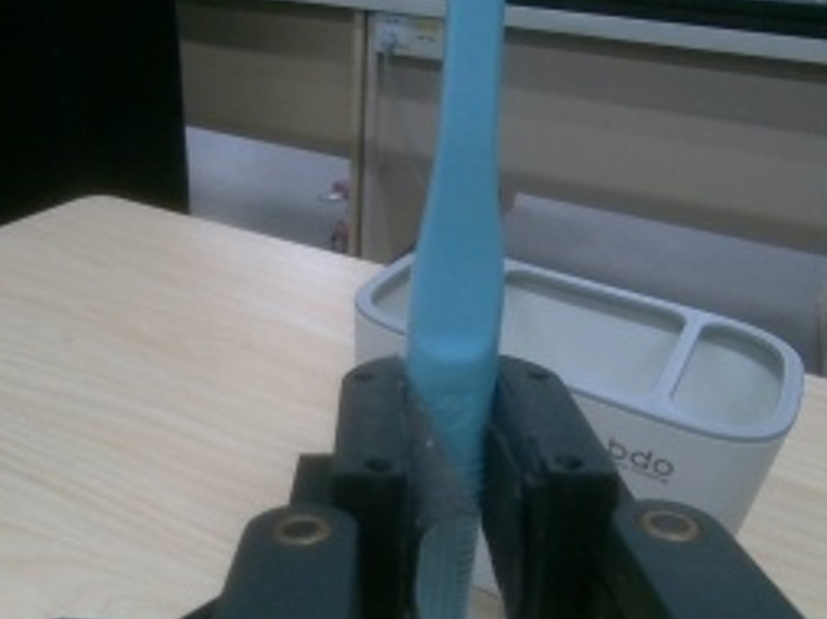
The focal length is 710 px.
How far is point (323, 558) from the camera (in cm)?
6.5
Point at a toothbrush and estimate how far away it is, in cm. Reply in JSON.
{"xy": [460, 262], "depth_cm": 8.0}
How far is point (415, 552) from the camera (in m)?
0.078
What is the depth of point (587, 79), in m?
1.446
